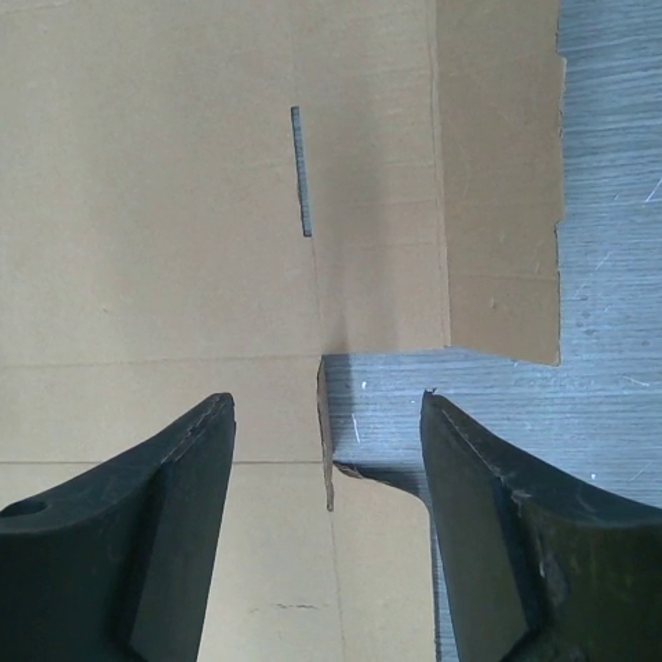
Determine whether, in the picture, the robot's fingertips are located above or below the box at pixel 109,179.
below
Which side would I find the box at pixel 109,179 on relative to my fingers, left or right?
left
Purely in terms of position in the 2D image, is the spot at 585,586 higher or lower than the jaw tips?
lower
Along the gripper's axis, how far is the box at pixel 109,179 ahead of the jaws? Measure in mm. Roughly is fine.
155 mm
